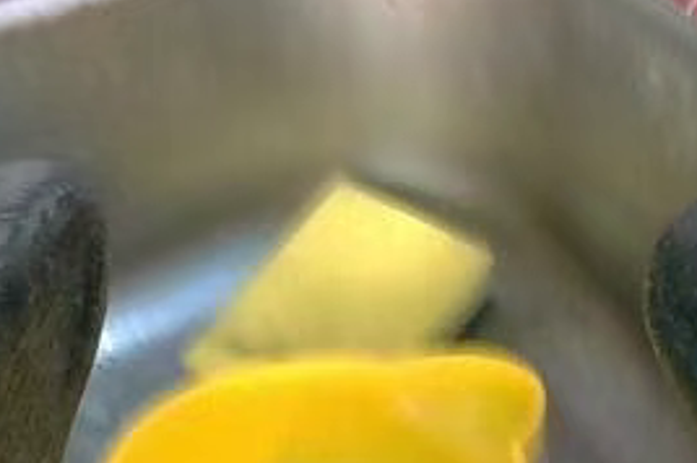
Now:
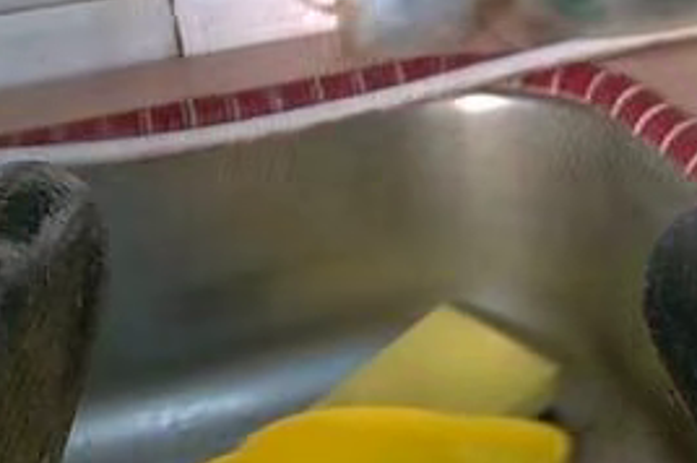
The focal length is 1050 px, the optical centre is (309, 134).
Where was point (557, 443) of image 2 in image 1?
[534, 392]
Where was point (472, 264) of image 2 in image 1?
[372, 132]
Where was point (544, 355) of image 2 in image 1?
[477, 238]
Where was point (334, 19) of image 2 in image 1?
out of view
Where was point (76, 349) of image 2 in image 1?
on the gripper
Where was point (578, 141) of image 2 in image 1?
out of view
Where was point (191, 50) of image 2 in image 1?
out of view
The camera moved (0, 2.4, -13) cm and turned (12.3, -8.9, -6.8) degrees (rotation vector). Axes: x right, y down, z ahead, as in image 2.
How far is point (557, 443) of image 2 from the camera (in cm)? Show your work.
In image 1: (534, 392)
Lens distortion: small
Corrected for the turn = (534, 392) rotated by (-12.3, 8.9, 6.8) degrees = (688, 708)
Parallax in y = 708 − 443 = 265 px
Pixels from centre = 708 − 134 = 574 px
Depth = (focal length × move down − pixels from centre × move ahead) ÷ parallax = (1050 × 2.4 − 574 × (-13)) ÷ 265 = (2520 − (-7462)) ÷ 265 = 9982 ÷ 265 = 37.7 cm
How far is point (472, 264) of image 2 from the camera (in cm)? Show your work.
In image 1: (372, 132)
Lens distortion: small
Corrected for the turn = (372, 132) rotated by (-12.3, 8.9, 6.8) degrees = (528, 381)
Parallax in y = 381 − 264 = 117 px
Pixels from centre = 381 − 134 = 247 px
Depth = (focal length × move down − pixels from centre × move ahead) ÷ parallax = (1050 × 2.4 − 247 × (-13)) ÷ 117 = (2520 − (-3211)) ÷ 117 = 5731 ÷ 117 = 49.0 cm
